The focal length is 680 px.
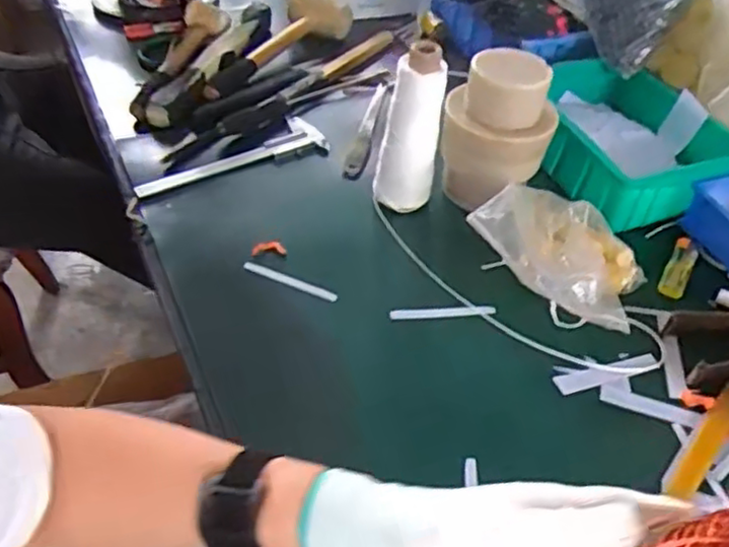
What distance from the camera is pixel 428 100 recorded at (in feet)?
2.168

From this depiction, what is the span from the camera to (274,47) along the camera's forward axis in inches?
37.16

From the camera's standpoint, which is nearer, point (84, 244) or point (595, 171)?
point (595, 171)

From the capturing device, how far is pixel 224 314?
2.100 ft

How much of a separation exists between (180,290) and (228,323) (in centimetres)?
6.2

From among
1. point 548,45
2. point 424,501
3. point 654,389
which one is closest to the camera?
point 424,501

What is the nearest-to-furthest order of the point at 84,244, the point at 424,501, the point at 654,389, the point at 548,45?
the point at 424,501 < the point at 654,389 < the point at 548,45 < the point at 84,244

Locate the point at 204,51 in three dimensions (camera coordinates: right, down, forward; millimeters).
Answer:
(-212, -293, 898)

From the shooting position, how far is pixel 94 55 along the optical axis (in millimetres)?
982

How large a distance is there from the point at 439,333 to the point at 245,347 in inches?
7.07

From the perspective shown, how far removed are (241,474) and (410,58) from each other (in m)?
0.426

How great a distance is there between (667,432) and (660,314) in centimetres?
13.6

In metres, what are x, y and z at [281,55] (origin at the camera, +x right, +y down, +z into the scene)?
(-0.115, -0.300, 0.941)

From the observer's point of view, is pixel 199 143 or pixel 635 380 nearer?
pixel 635 380

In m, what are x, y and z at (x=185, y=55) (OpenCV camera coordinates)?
(-0.237, -0.288, 0.898)

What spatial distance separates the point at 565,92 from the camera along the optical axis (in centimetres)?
87.4

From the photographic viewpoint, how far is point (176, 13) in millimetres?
996

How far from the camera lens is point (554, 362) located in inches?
23.83

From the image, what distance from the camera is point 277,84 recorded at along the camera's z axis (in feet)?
2.950

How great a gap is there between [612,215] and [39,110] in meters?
1.074

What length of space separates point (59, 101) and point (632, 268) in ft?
3.582

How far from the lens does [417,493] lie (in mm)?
344

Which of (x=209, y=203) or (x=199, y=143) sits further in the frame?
(x=199, y=143)
